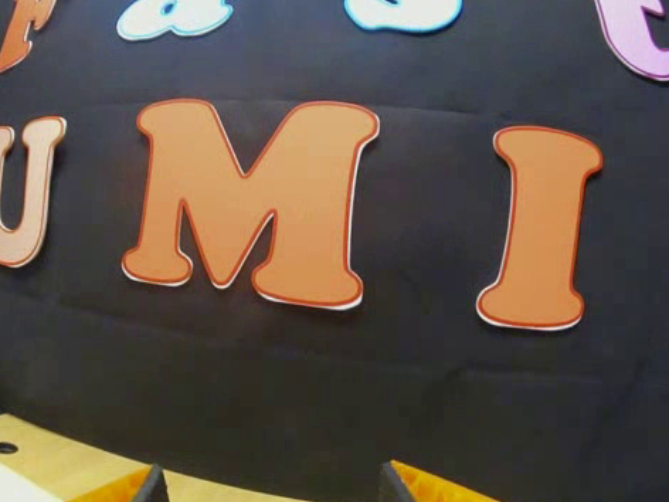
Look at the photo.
### For point 101,85 and point 394,498, whose distance to the camera is larger?
point 101,85

### What depth would a depth sensor at the camera report for point 91,464 in centimetres? Roughly is fine. Just the number.
63

### Tell me the distance from the viewpoint to point 133,291. [centimetres] Roughly is fine. Just the number.
66

### Please tell me the depth of point 559,187 as seen from the camera. [centimetres] Roughly is fine. Just the number.
58

### Depth estimate for point 313,465, please. [centimetres] Roughly is fine. Just the number.
64

